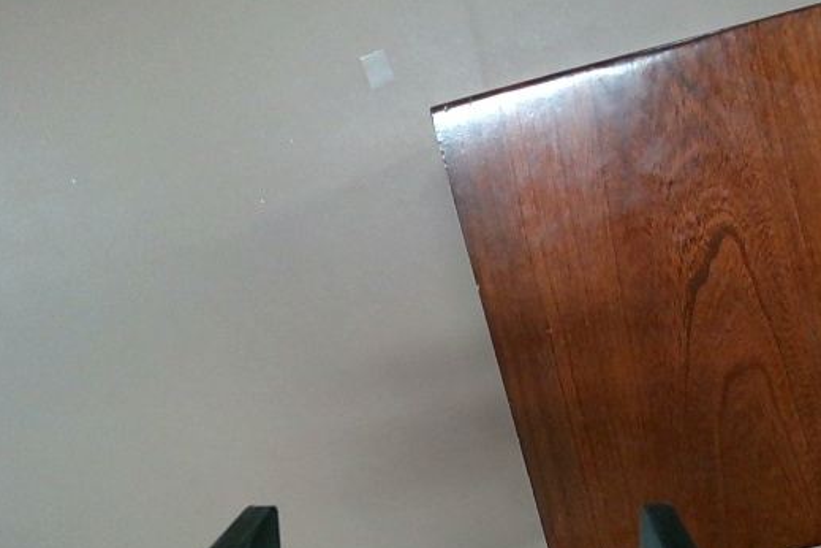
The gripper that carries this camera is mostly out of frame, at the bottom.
(1) From the wrist camera's point of view, how high or low is the dark reddish-brown box seen at (701, 292) relative to the gripper's aim? Give it in m.
Solution: 0.046 up
(2) Which way, and how far, should the hand shift sideways to be centered on the dark reddish-brown box seen at (701, 292)? Give it in m.
Solution: 0.136 right
(3) How far forward until the jaws are level with the dark reddish-brown box seen at (701, 292)? Give it in m. Number only.
Solution: 0.225
